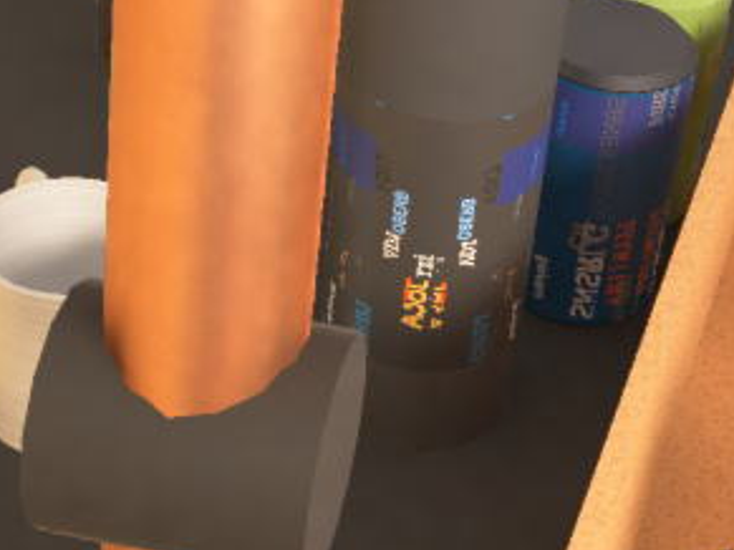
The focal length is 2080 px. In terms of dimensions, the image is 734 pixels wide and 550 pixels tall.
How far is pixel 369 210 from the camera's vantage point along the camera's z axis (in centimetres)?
73.1

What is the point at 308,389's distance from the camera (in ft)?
1.776

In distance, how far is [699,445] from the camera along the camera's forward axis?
0.799 meters

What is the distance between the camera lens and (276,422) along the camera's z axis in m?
0.537
